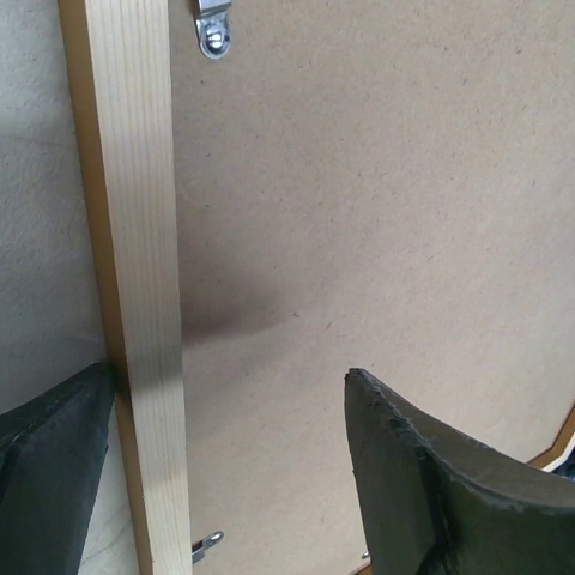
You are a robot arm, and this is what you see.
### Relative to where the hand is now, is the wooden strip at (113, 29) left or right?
left

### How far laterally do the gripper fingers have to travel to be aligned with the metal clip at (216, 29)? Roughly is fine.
left by 1 millimetre

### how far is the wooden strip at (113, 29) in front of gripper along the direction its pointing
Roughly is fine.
21 millimetres

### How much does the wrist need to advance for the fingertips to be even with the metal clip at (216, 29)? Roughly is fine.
39 millimetres

